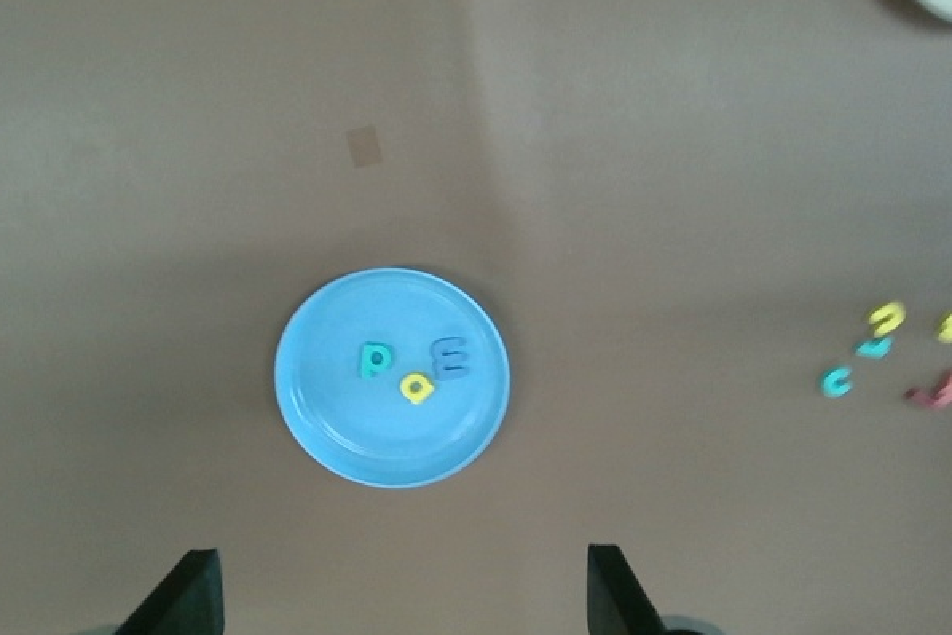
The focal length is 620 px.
Straight-line range from the fingertips to the blue plate seen at (x=389, y=361): 14.7in.
